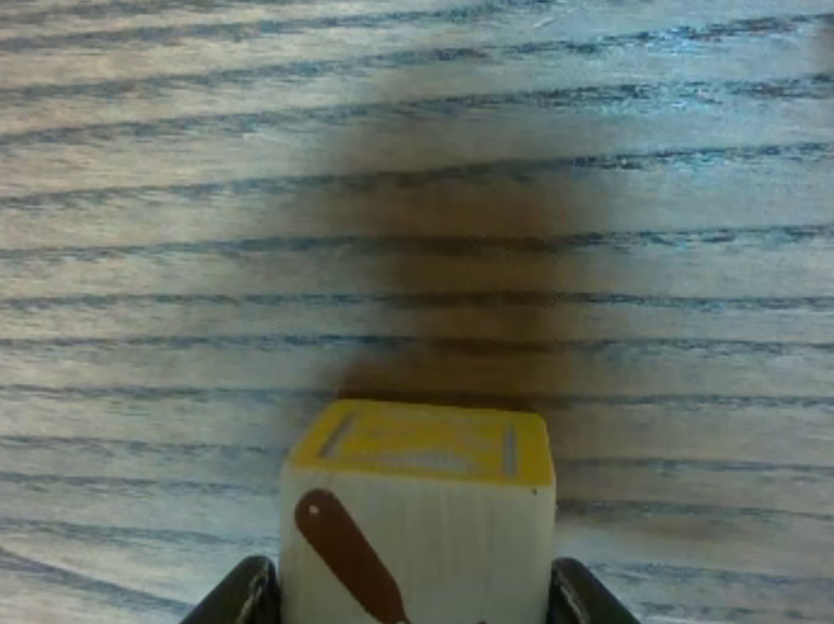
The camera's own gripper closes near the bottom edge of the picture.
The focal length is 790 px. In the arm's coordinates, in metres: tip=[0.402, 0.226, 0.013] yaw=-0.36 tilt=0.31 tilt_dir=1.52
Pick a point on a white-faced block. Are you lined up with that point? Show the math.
White-faced block: pixel (419, 484)
Spot straight below the gripper: (406, 601)
Offset right in the image ≈ 0.002 m
Offset up in the image ≈ 0.018 m
Image right, in the arm's axes = (cos(yaw), sin(yaw)) = (cos(-0.36), sin(-0.36)) = (0.936, -0.352)
Image up, in the arm's axes = (-sin(yaw), cos(yaw)) = (0.352, 0.936)
Move = offset right * image right + offset up * image up = 0.002 * (0.936, -0.352) + 0.018 * (0.352, 0.936) = (0.008, 0.016) m
Target = tip + move = (0.402, 0.226) + (0.008, 0.016) = (0.410, 0.242) m
Distance to move = sqrt(0.008^2 + 0.016^2) = 0.018 m
Lined up (within 0.02 m)? 0.018 < 0.02, so yes
